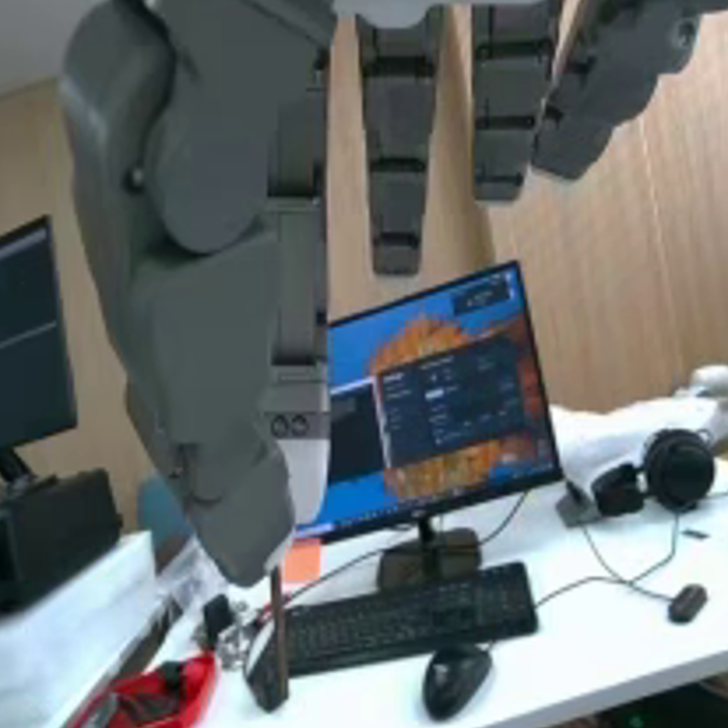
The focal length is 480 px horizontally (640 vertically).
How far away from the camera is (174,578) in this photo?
37.89 inches

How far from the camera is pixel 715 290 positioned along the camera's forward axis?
8.414 feet

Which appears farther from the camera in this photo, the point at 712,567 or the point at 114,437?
the point at 114,437

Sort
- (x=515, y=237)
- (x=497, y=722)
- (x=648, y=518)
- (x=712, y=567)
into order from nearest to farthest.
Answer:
(x=497, y=722)
(x=712, y=567)
(x=648, y=518)
(x=515, y=237)

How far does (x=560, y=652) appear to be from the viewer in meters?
0.621

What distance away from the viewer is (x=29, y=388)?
95.0cm

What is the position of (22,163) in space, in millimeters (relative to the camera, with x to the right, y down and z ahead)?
(-1767, -783, 2474)

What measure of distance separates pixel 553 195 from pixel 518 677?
7.348 feet

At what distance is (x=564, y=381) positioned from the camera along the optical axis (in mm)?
2499

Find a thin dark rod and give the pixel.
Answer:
[276, 599]

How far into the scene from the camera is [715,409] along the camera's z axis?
3.283 ft

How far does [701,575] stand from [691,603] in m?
0.083

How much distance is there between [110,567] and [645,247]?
2614mm

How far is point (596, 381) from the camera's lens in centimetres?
249.7

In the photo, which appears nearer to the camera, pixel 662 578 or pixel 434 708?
pixel 434 708

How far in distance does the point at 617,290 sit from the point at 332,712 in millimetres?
2384

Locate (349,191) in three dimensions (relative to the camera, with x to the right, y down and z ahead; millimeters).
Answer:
(-78, -720, 2663)

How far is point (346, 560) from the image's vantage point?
3.534ft
